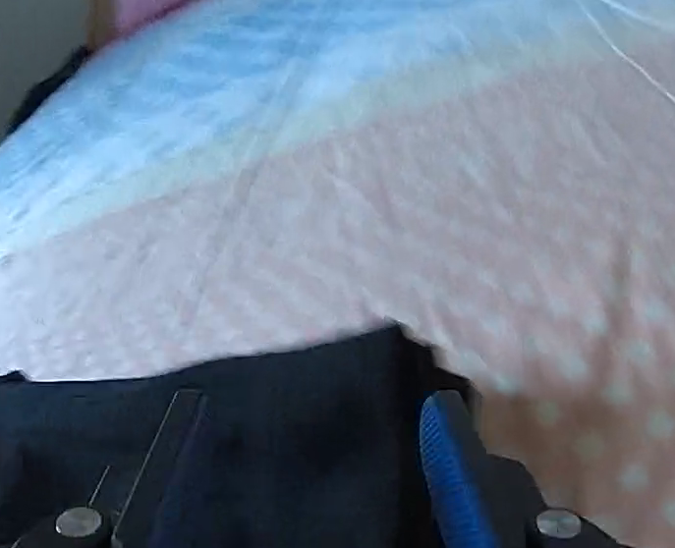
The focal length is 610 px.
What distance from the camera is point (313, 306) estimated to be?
29.5 cm

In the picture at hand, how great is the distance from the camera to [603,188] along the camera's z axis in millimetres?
269

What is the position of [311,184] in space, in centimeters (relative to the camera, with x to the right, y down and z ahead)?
(-1.7, -6.1, 40.5)

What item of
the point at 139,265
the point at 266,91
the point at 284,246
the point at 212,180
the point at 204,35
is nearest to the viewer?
the point at 284,246

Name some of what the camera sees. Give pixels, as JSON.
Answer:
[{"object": "pants", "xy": [295, 517]}]

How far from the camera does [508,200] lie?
0.294 m

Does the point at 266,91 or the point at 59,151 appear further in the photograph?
the point at 59,151

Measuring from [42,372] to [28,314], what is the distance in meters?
0.092

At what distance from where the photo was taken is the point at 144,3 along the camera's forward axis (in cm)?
140.1

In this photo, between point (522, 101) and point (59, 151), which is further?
point (59, 151)

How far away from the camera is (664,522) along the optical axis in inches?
5.85

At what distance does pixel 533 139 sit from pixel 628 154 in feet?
0.211

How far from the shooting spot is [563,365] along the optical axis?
20.3cm

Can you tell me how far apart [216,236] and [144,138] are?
287mm

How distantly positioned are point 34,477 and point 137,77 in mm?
913

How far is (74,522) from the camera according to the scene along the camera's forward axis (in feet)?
0.239

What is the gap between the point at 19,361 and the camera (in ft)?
1.281

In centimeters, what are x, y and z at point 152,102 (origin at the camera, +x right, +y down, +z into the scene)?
(-26.0, -24.1, 79.8)
